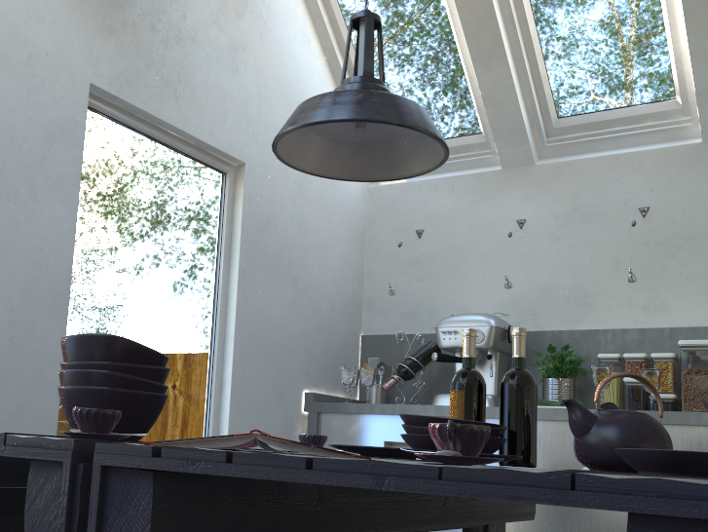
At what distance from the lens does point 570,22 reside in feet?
14.0

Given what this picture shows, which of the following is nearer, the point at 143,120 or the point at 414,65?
the point at 143,120

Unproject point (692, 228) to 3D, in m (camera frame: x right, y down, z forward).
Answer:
(1.57, -0.17, 4.13)

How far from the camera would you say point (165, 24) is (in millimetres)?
3620

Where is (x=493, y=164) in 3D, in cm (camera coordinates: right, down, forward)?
(76, -55, 478)

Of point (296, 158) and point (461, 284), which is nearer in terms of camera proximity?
point (296, 158)

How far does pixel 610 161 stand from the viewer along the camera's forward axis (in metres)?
4.40

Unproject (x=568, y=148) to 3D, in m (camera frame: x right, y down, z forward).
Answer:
(1.11, -0.60, 4.56)

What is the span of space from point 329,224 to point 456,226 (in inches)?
27.3

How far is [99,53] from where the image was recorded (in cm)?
327

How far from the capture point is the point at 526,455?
2061 millimetres

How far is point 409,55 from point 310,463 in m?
4.01

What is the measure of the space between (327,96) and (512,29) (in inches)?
103

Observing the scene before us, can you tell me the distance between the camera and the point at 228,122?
3951 mm

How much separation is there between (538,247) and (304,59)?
156cm

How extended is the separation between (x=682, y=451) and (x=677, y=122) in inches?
122

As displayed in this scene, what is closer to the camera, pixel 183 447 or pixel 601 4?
pixel 183 447

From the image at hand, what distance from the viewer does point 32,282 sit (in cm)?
290

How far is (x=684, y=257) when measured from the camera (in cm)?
412

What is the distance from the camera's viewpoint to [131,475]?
1059 millimetres

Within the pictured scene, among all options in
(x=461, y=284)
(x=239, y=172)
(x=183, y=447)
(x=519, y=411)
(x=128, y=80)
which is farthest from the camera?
(x=461, y=284)

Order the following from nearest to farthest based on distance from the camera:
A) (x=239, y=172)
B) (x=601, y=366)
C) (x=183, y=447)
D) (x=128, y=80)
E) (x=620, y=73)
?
(x=183, y=447) → (x=128, y=80) → (x=601, y=366) → (x=239, y=172) → (x=620, y=73)

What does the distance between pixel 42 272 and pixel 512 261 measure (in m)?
2.50
